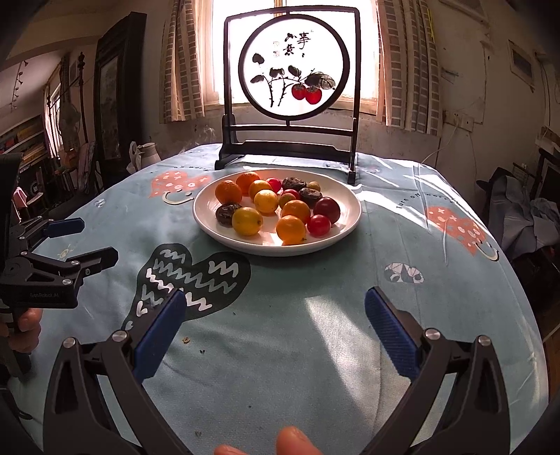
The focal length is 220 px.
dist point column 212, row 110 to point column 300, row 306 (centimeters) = 131.3
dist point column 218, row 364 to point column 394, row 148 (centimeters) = 117.9
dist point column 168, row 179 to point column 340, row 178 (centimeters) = 41.0
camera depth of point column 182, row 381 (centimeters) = 12.9
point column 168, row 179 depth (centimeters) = 46.4
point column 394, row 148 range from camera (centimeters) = 96.1
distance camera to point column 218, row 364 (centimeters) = 14.7
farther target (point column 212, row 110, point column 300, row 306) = point column 212, row 110
